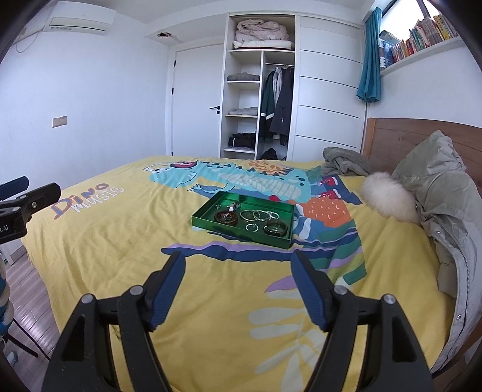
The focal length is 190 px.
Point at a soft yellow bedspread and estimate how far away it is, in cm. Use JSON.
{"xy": [238, 330], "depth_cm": 27.0}
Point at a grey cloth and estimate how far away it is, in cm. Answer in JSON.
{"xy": [340, 161], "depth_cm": 87.9}
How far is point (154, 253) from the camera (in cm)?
44.3
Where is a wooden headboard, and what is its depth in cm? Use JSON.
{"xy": [390, 139], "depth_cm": 83.0}
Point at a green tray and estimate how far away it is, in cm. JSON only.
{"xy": [201, 222], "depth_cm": 54.9}
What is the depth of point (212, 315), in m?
0.297
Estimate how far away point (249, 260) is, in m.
0.445
